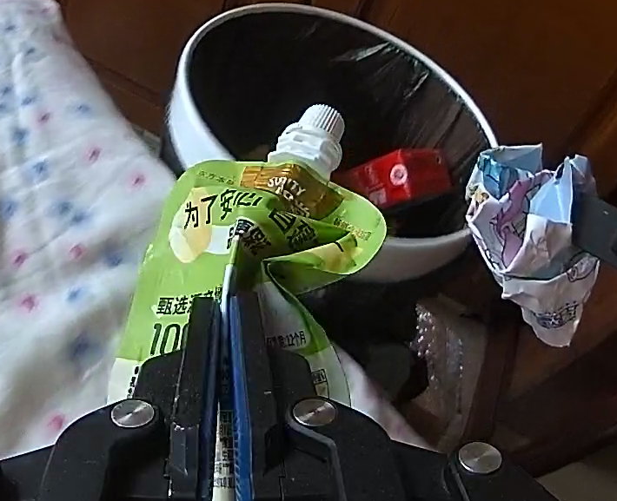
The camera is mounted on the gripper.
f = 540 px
Query: Which is more close to camera, the point at column 599, row 398 or the point at column 303, row 220?
Result: the point at column 303, row 220
Query: Tell me how far into the scene the point at column 565, row 124 sits, measured from the camera.
Result: 56.1 cm
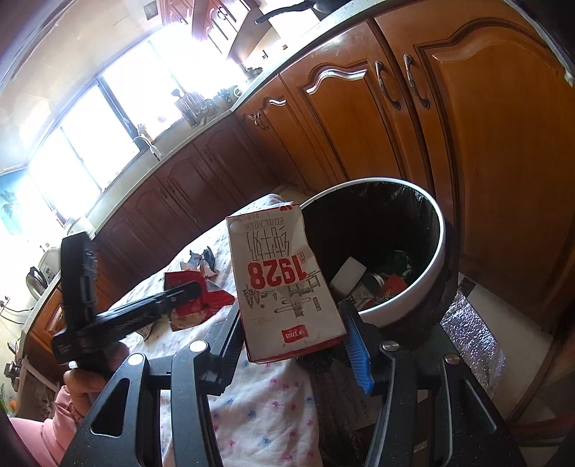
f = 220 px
Query: Which is more close to camera, the point at column 270, row 221 or the point at column 404, row 112?
Result: the point at column 270, row 221
Query: Tell me how far into the scene the point at column 170, row 130 sits, measured from the camera.
Result: 152.8 cm
